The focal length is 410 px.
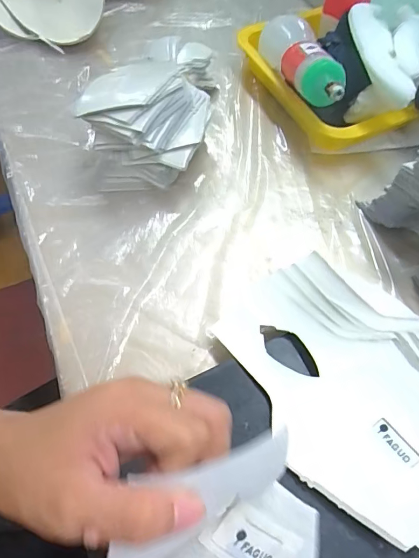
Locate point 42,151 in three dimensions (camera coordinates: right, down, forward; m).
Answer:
(-0.206, -0.158, 0.506)

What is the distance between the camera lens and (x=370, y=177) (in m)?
0.476

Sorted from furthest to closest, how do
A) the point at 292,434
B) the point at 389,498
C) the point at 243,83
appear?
the point at 243,83
the point at 292,434
the point at 389,498

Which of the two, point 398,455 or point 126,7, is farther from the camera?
point 126,7

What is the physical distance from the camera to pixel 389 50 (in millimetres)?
452

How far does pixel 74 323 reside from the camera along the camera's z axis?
391 mm

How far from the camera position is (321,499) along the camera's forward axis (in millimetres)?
288

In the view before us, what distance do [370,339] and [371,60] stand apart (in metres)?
0.316

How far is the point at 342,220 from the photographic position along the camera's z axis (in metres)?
0.440

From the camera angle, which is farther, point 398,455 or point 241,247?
point 241,247

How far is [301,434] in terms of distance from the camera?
30.6cm

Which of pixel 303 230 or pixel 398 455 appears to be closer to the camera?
pixel 398 455

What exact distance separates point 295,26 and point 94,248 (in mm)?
416

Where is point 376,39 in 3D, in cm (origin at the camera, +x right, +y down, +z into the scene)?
(18.9, -27.2, 46.3)

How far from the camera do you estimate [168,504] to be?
0.161 metres

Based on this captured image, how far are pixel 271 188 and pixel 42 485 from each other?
38.0 centimetres

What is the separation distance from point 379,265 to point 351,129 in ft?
0.535

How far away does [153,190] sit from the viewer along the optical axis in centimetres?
47.0

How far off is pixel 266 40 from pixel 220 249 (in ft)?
1.076

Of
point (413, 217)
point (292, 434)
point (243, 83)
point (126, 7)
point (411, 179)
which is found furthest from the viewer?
point (126, 7)

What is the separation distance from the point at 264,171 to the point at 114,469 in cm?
38.2

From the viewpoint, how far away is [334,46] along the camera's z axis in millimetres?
512

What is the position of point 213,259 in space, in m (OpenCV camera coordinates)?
(0.004, -0.020, 0.424)
